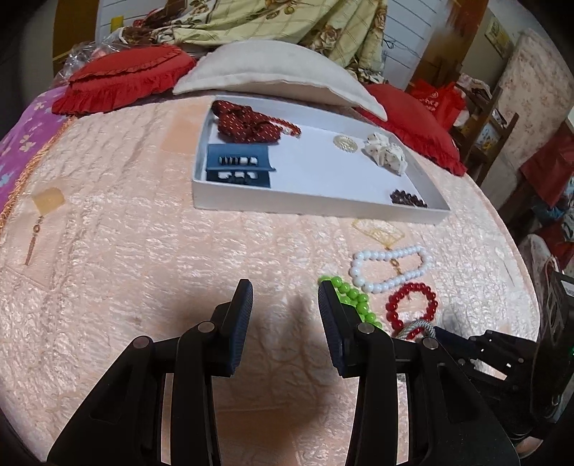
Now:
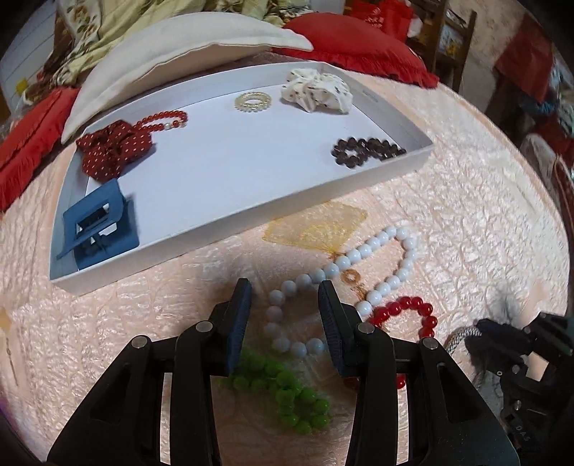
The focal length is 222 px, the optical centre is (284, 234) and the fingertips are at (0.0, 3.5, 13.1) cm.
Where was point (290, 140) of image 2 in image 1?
[367, 179]
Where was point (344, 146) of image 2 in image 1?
[398, 194]
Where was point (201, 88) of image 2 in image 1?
[310, 116]
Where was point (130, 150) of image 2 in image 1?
[268, 134]
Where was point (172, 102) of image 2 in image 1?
[288, 115]
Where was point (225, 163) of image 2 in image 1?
[330, 175]
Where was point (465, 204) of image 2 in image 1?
[461, 255]
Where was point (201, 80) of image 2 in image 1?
[310, 110]
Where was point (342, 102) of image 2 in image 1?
[401, 167]
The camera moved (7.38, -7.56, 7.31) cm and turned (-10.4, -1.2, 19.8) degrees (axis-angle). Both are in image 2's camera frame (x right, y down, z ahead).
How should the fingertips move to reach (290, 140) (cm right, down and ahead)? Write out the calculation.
Match in image 1: (367, 179)
Lens distortion: too large to triangulate
Depth by eye ≈ 18.7 cm
Right of the camera ≈ 0.6 cm
Down from the camera ≈ -8.5 cm
Offset = (right, down, depth) - fingertips = (0.6, -8.5, 18.7) - (0.0, 3.5, 13.1) = (0.6, -12.0, 5.6) cm
If I closed now, would that point be between the fingertips? no
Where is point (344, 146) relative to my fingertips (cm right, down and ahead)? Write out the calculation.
Match in image 1: (398, 194)
Lens distortion: too large to triangulate
Depth by eye ≈ 17.7 cm
Right of the camera ≈ 5.2 cm
Down from the camera ≈ -7.7 cm
Offset = (right, down, depth) - fingertips = (5.2, -7.7, 17.7) - (0.0, 3.5, 13.1) = (5.2, -11.2, 4.6) cm
If I closed now, would that point be between the fingertips? no
